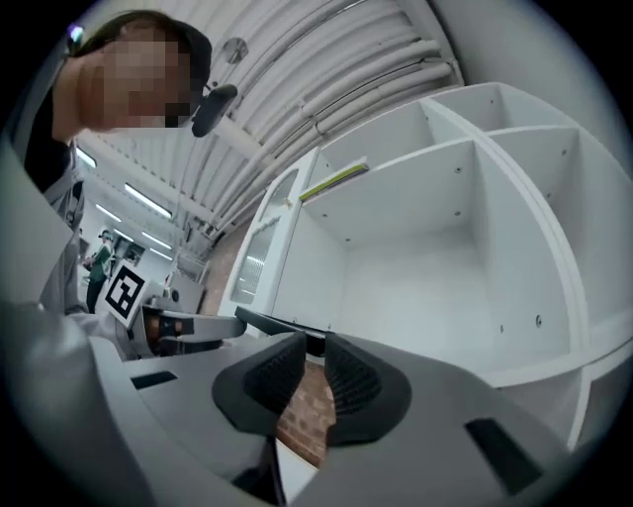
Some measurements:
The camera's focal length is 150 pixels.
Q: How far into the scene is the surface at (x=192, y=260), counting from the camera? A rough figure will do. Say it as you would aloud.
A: Two hundred forty-two centimetres.
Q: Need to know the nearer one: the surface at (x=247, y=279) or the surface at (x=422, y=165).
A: The surface at (x=422, y=165).
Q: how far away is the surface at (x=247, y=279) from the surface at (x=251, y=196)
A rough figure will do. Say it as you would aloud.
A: One hundred sixty-three centimetres.
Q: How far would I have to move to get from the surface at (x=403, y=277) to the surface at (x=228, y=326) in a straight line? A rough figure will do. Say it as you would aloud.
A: Forty centimetres.
